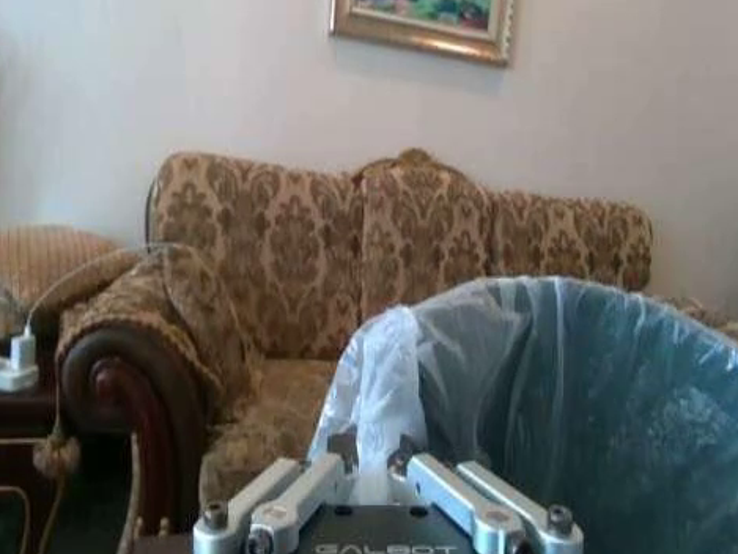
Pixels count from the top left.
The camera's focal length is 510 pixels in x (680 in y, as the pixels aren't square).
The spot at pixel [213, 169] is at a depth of 1.69 metres.
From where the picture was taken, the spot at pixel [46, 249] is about 1.46 metres away.
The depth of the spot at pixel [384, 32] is 2.07 metres.
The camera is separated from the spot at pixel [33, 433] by 1.13 metres.
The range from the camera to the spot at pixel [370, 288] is 1.85 metres.
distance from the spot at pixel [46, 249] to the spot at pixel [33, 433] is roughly 0.50 metres
